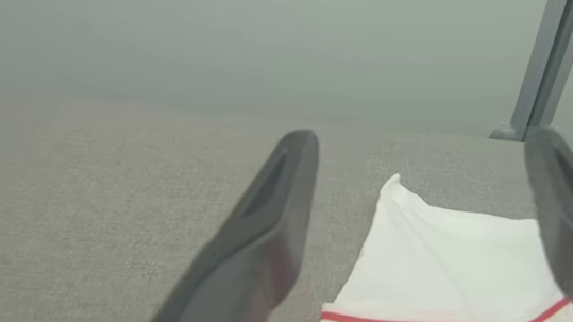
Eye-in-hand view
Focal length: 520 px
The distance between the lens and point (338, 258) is 12.2 inches.
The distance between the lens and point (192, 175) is 15.1 inches.
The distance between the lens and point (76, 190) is 14.5 inches.
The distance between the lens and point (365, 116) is 29.5 inches.
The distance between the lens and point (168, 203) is 14.0 inches.
